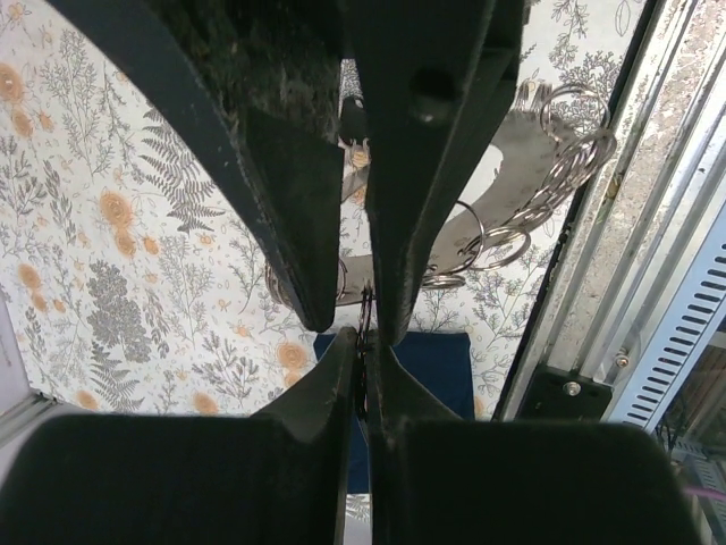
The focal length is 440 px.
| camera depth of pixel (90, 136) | 18.7 in |
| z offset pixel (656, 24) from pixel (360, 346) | 6.6 in |
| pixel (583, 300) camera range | 15.1 in |
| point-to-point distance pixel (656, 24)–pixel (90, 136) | 20.7 in |
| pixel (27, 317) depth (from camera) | 25.6 in |
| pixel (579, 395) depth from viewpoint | 16.5 in |
